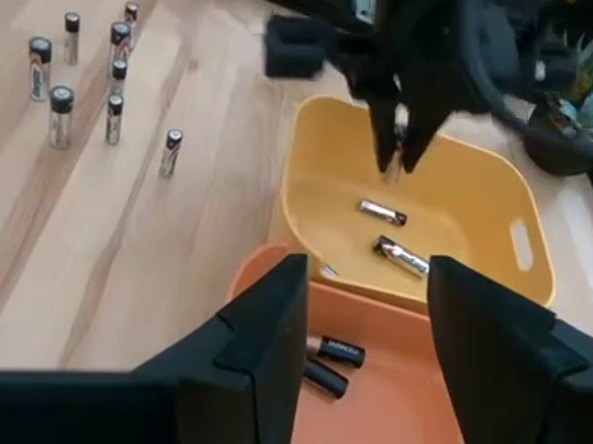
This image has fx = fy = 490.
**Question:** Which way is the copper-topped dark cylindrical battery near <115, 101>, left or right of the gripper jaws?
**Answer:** I'm going with left.

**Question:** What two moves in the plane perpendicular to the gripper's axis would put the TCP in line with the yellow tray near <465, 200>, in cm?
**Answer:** You'd move 11.0 centimeters to the right and 10.3 centimeters down.

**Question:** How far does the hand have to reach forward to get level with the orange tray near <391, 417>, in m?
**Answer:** 0.145 meters from the fingertips.

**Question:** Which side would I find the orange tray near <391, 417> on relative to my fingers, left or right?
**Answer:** It's right for the orange tray near <391, 417>.

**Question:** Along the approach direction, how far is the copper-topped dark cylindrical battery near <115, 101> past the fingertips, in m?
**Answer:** Looks like 0.237 meters.

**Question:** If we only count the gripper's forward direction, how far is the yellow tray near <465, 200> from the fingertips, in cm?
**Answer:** 29.8 centimeters ahead.

